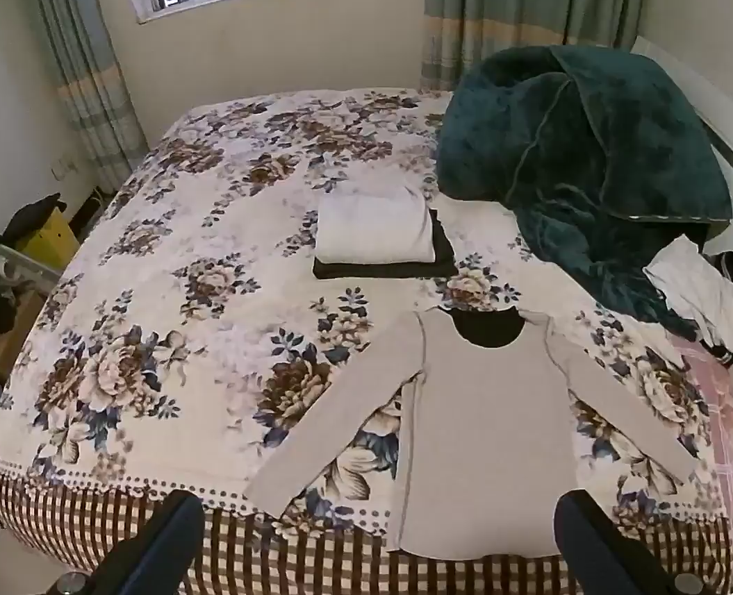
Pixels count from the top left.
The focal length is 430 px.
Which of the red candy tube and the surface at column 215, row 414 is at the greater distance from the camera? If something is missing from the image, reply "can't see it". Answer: can't see it
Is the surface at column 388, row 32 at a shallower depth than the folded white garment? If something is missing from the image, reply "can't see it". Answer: no
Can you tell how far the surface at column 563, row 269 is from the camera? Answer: around 81.2 cm
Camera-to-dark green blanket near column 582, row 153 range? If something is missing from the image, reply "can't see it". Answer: around 84.6 cm
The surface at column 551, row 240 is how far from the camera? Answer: around 83.1 cm
